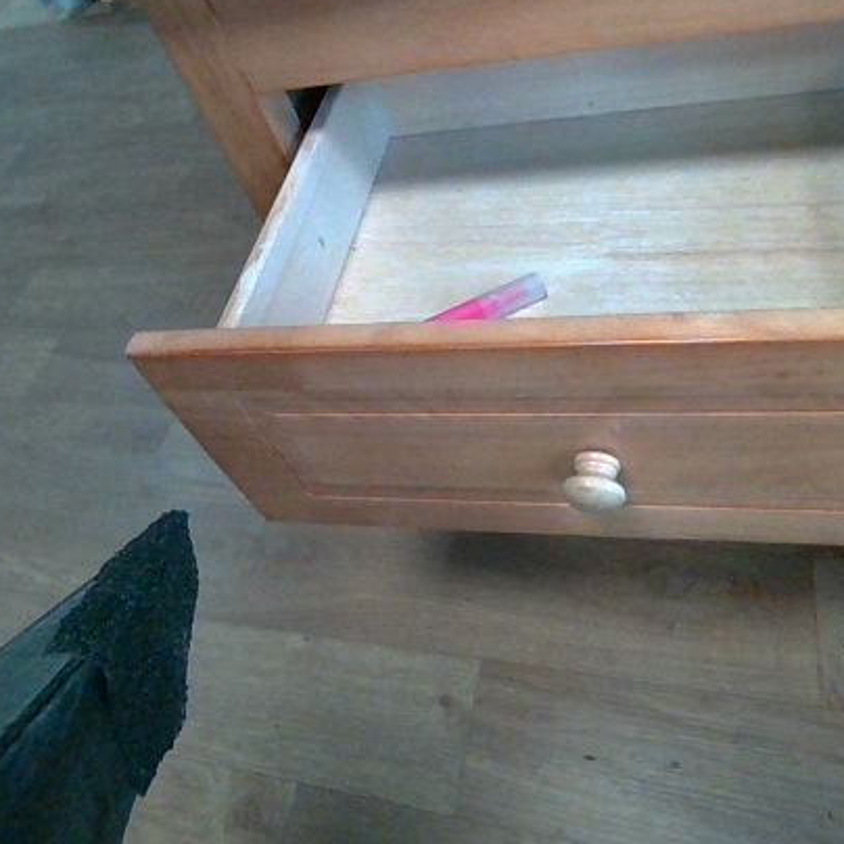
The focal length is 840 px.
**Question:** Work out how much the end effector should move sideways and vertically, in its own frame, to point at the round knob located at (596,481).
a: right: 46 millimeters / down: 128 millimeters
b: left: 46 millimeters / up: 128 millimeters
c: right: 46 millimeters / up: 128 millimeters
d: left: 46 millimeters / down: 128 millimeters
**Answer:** a

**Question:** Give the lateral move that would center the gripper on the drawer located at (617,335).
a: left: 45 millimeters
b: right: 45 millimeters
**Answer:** b

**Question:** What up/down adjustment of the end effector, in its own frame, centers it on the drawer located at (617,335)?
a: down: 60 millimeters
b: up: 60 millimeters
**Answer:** a

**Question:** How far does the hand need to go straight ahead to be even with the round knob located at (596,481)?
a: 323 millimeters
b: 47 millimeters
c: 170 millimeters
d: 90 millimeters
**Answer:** c

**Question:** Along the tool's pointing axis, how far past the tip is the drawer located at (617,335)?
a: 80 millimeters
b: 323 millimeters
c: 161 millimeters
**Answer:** c

